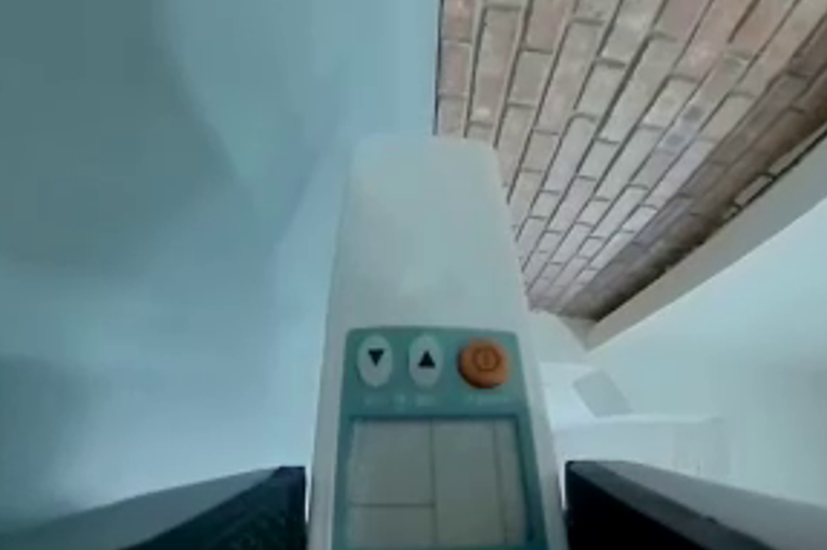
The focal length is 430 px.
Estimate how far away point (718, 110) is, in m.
0.61
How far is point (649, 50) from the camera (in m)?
0.54
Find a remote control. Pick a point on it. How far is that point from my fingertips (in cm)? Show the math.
Where the fingertips would meet: at (466, 452), depth: about 11.0 cm
Remote control: at (430, 395), depth: about 9.2 cm
Ahead = object depth - fingertip depth = 9.2 - 11.0 = -1.8 cm
Right of the fingertips: about -0.9 cm
Down from the fingertips: about -2.2 cm
Straight-line distance = sqrt(ahead^2 + right^2 + down^2) = sqrt((-1.8)^2 + (-0.9)^2 + (-2.2)^2) = 3.0 cm
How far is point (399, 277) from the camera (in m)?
0.10
